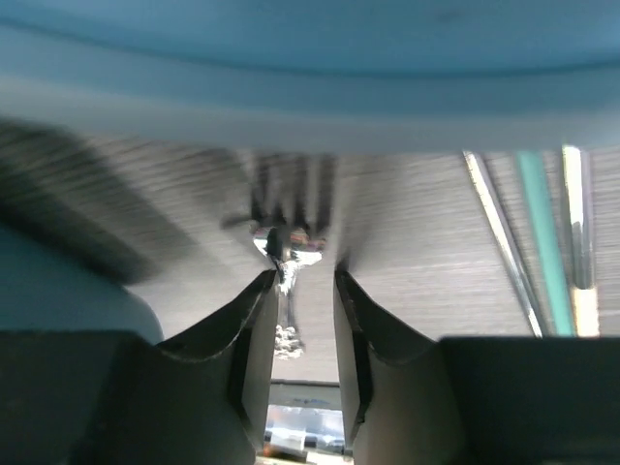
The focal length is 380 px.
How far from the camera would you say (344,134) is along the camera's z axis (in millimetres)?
79

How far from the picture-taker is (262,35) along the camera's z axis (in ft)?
0.226

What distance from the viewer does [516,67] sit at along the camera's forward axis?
68 mm

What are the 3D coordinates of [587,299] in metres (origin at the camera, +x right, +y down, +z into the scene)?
(0.093, 0.023, 0.127)

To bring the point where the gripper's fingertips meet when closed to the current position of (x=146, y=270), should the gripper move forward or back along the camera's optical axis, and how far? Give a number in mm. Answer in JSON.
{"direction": "forward", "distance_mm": 23}

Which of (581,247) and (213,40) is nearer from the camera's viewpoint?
(213,40)

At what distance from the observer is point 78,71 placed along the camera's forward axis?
0.077 meters

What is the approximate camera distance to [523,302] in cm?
14.7

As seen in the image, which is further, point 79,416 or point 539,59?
point 539,59

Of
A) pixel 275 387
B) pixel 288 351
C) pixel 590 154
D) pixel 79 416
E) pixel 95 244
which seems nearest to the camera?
pixel 79 416

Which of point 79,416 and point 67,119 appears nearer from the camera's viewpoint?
point 79,416

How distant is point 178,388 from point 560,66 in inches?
3.16

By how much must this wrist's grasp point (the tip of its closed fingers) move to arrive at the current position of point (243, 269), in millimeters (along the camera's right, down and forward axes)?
(-25, -2, 8)

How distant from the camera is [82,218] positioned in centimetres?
13.8

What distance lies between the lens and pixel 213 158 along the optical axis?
10.1cm

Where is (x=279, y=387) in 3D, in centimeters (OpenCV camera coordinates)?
(-3.2, 15.6, 38.0)

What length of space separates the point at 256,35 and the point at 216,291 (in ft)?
0.440

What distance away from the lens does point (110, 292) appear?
0.160 meters

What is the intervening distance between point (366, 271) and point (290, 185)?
0.178ft

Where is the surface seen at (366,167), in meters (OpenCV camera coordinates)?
(0.014, -0.016, 0.096)

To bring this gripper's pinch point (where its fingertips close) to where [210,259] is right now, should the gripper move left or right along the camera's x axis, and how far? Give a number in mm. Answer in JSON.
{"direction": "left", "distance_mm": 38}

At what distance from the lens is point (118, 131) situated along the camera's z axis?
0.096 m

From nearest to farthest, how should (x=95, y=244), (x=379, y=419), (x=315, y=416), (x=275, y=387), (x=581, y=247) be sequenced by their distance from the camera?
(x=379, y=419)
(x=581, y=247)
(x=95, y=244)
(x=275, y=387)
(x=315, y=416)

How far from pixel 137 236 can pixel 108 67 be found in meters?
0.081

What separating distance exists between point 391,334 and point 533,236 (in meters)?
0.057

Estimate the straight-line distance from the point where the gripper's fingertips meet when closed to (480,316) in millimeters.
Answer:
81

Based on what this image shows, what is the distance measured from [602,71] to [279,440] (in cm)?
93.4
